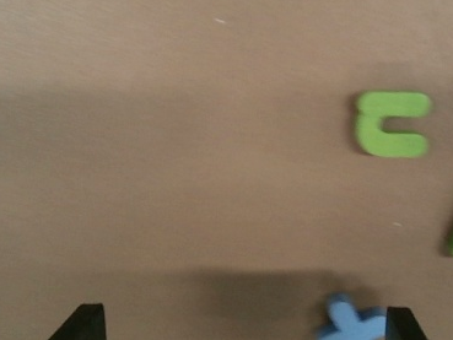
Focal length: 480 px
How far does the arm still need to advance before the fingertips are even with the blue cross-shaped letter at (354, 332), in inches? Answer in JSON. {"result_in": 0.7}
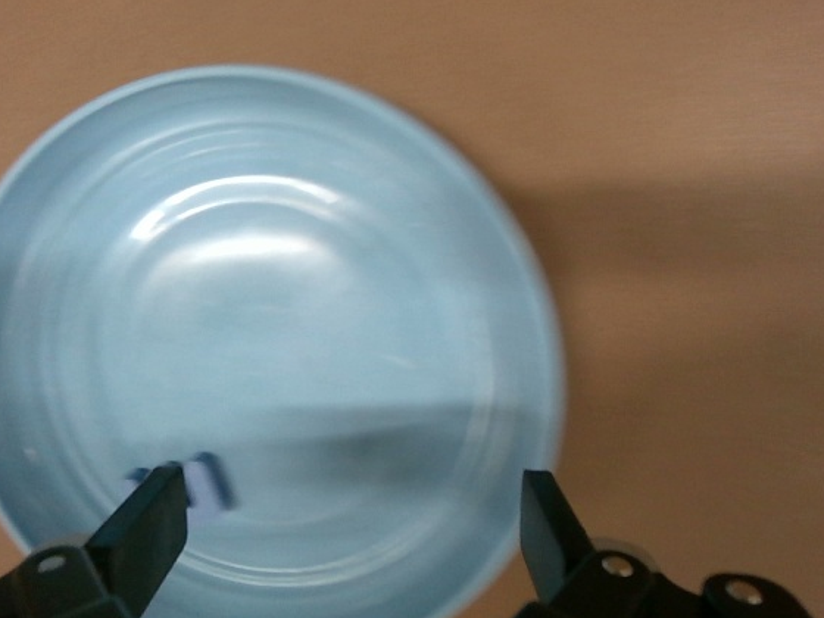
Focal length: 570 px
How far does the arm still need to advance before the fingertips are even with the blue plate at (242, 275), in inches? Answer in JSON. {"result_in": 1.5}
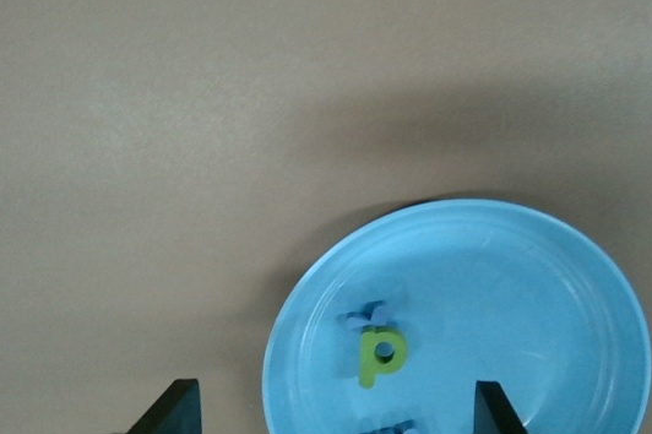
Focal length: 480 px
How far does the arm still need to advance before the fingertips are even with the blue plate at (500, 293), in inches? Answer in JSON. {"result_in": 3.7}
